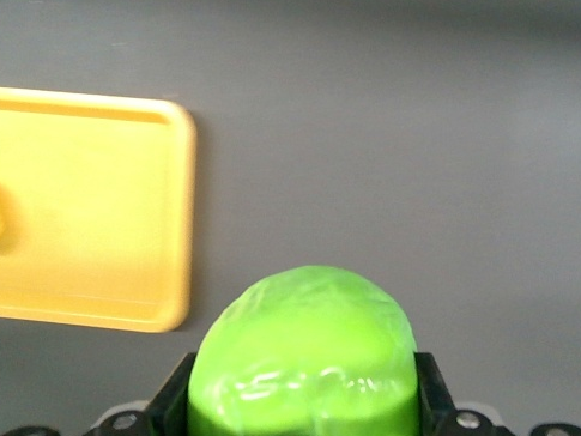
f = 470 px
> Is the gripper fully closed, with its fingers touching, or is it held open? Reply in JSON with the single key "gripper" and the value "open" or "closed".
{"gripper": "open"}
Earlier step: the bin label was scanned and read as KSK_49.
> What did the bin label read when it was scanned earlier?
The bin label read KSK_49.
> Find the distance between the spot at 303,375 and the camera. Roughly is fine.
12 centimeters.
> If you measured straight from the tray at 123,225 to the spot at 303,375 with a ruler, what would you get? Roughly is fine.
49 centimeters.
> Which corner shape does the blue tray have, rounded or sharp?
Rounded, but the tray is yellow
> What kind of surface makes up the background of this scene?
A plain grey surface
